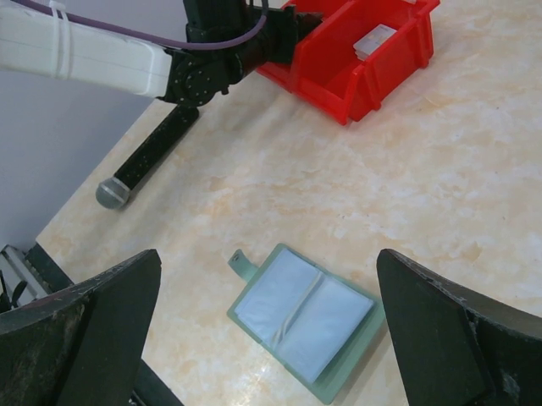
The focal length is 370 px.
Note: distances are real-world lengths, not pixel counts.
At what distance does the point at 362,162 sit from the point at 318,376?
0.255 metres

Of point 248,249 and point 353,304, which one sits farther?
point 248,249

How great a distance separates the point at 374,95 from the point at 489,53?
15.6 centimetres

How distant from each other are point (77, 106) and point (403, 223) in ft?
2.207

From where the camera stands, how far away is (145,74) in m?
0.407

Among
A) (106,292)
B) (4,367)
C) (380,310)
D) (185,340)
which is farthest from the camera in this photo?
(185,340)

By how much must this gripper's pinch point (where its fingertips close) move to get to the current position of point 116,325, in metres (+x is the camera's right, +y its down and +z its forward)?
(-0.044, 0.014, -0.043)

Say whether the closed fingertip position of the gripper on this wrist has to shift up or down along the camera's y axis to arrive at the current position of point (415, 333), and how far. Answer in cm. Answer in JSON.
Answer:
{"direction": "down", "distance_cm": 1.8}

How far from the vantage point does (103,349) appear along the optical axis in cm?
9.9

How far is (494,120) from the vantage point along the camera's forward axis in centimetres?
40.7

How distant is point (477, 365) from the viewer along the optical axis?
0.075 metres

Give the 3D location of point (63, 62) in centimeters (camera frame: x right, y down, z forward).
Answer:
(-20.0, -13.6, 35.4)

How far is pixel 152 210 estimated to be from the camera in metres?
0.585

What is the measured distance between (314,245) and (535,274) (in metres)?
0.212

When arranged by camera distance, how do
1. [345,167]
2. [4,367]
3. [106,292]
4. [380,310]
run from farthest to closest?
[345,167], [380,310], [106,292], [4,367]

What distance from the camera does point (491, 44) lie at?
0.467m

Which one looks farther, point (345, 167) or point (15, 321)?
point (345, 167)

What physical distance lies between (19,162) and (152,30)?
1.273ft

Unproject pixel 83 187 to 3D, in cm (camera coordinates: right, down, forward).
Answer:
(-36.4, -3.0, 71.6)

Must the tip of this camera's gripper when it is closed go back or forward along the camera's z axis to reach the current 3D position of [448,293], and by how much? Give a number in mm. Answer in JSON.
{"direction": "back", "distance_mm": 53}

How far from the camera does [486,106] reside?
0.422m

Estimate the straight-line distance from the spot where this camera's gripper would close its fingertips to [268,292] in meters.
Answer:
0.266

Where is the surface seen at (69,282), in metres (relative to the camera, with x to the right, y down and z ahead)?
(-0.323, 0.127, 0.588)

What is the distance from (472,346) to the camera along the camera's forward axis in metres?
0.077

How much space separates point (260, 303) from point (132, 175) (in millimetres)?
339

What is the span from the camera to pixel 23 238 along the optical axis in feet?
2.423
